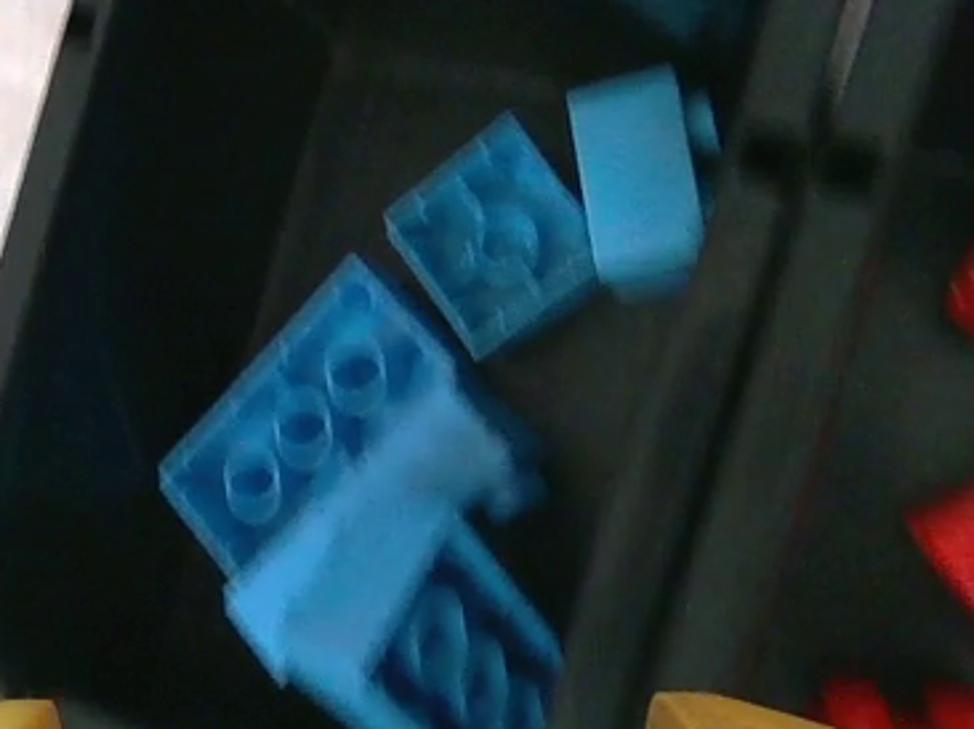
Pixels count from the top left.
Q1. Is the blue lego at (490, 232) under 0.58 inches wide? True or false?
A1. False

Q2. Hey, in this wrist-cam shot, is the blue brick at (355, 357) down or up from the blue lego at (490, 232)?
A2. down

